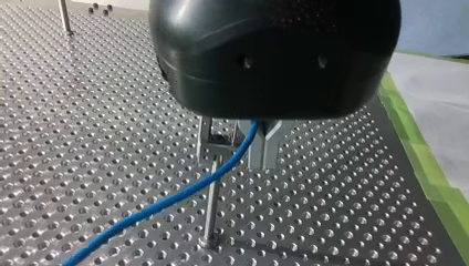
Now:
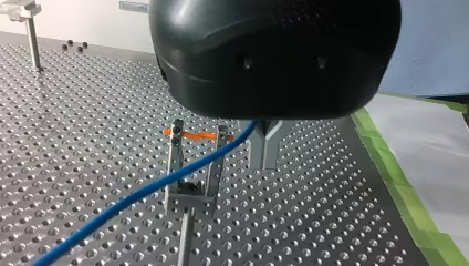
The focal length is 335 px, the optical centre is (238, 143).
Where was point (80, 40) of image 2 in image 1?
[104, 3]
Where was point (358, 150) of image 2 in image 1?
[377, 109]
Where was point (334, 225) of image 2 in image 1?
[349, 179]
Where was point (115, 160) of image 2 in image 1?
[146, 118]
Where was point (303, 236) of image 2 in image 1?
[319, 188]
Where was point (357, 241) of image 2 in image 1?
[371, 193]
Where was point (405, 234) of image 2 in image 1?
[417, 188]
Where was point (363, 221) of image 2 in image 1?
[377, 175]
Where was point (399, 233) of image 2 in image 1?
[411, 187]
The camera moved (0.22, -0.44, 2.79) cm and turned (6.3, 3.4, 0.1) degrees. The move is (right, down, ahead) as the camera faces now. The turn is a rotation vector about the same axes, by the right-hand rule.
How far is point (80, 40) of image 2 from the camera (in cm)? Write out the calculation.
In image 1: (104, 3)
Lens distortion: small
Corrected for the turn = (104, 3) rotated by (-6.3, -3.4, -0.1) degrees = (86, 42)
Shift in x = 86 - 80 = 6 px, too small to triangulate
Depth ≈ 74.3 cm
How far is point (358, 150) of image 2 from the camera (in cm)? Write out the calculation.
In image 1: (377, 109)
Lens distortion: small
Corrected for the turn = (377, 109) rotated by (-6.3, -3.4, -0.1) degrees = (354, 146)
Shift in x = 354 - 358 = -4 px, too small to triangulate
Depth ≈ 52.9 cm
